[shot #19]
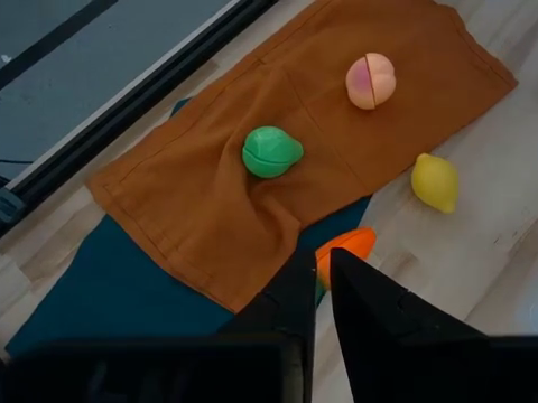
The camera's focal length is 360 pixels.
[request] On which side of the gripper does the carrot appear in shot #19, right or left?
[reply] Right.
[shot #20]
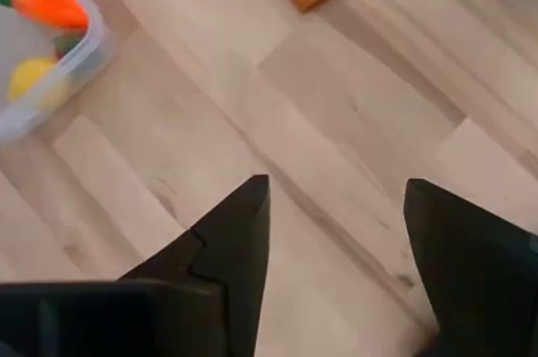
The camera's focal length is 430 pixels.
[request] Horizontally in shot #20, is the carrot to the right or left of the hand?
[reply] Left.
